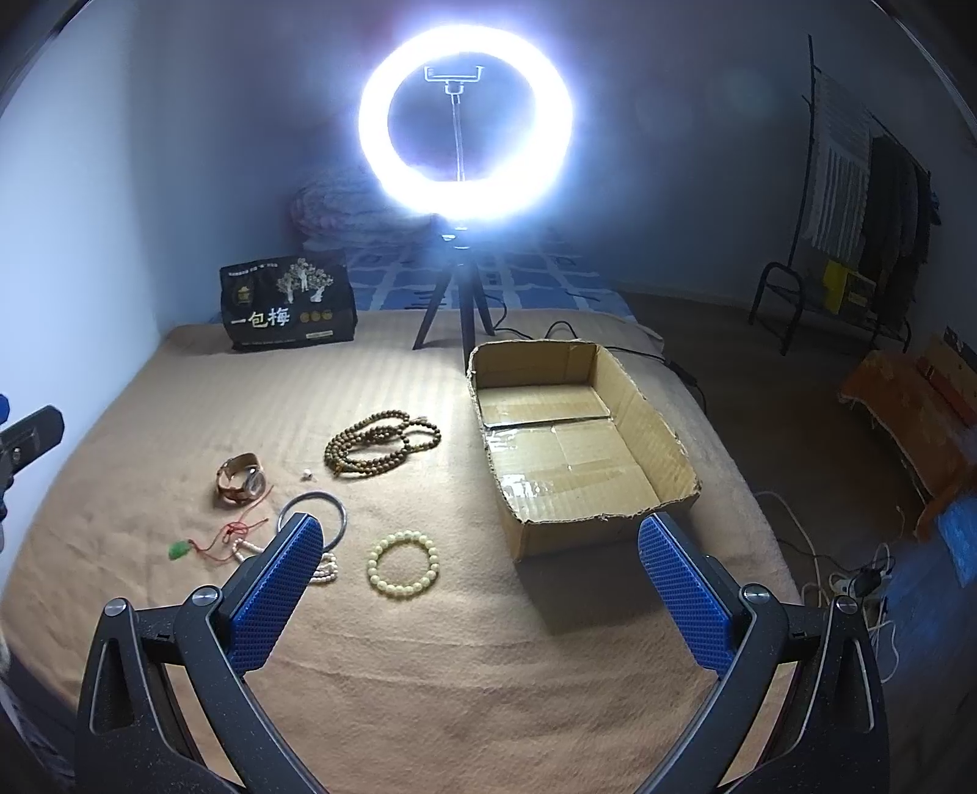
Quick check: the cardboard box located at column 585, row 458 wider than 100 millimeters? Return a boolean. true
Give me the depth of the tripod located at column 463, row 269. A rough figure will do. 47 centimeters
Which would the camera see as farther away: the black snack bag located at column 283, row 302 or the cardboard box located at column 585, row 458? the black snack bag
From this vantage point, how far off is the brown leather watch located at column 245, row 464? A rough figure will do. 35 centimeters
